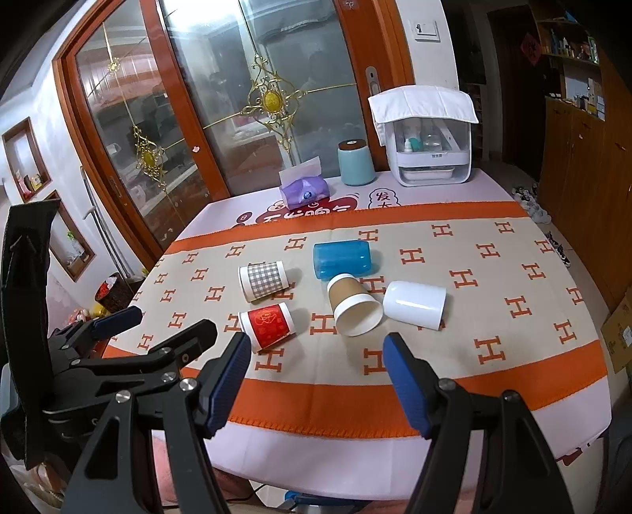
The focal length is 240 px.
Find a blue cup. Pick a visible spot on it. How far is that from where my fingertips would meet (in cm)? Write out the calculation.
Where the fingertips would meet: pixel (318, 338), depth ≈ 12.9 cm
Blue cup: pixel (334, 257), depth ≈ 42.9 cm
Forward = object depth - fingertip depth = 42.9 - 12.9 = 30.0 cm
Right of the fingertips ≈ 3.1 cm
Down from the fingertips ≈ -6.1 cm
Total distance = sqrt(forward^2 + right^2 + down^2) = sqrt(30.0^2 + 3.1^2 + (-6.1)^2) = 30.8 cm
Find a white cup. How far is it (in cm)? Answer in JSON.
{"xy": [409, 302], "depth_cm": 32.7}
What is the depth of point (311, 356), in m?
0.355
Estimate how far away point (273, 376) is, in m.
0.342
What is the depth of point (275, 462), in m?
0.244
